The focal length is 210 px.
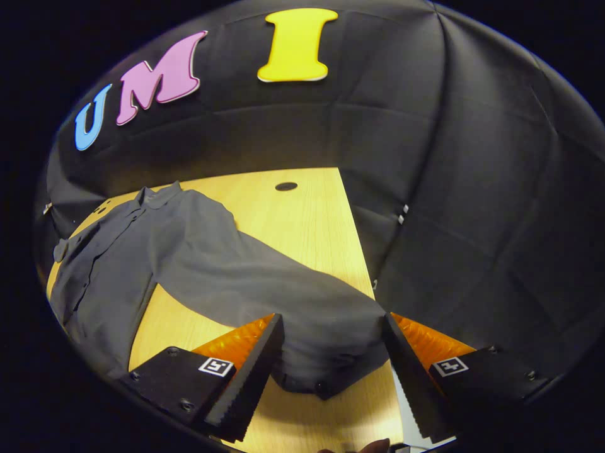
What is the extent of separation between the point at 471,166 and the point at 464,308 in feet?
1.385

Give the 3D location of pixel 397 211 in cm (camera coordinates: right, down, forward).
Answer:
(30.0, -5.5, 59.0)

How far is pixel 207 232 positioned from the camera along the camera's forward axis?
31.0cm

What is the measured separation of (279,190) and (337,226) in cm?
20.6

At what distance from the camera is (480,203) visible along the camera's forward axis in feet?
1.033

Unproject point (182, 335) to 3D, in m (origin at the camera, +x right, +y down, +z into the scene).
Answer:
(-0.146, 0.138, 0.171)

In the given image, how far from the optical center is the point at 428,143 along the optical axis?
42.0cm

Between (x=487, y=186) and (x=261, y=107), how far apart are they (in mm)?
579

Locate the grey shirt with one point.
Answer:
(111,263)

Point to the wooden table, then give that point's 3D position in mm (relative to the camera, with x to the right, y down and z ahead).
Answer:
(307,214), at (9, -25, 390)

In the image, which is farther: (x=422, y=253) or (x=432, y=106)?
(x=422, y=253)

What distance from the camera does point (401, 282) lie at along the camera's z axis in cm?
62.1

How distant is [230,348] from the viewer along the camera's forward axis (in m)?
0.089

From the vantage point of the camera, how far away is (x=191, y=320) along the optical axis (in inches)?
7.48

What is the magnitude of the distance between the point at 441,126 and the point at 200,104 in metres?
0.630

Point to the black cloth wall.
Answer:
(495, 189)

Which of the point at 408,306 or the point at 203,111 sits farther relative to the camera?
the point at 408,306

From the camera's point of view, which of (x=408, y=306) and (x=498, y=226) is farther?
(x=408, y=306)

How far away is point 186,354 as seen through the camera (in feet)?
0.224

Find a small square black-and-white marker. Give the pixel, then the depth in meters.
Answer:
(212, 367), 0.062 meters

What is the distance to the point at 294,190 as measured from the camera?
18.80 inches
